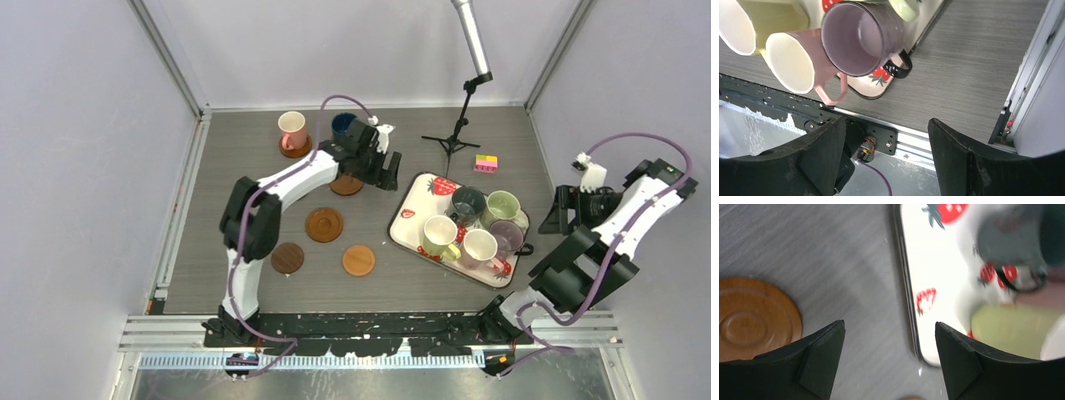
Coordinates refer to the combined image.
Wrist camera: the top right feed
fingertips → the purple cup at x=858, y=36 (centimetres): 18.6
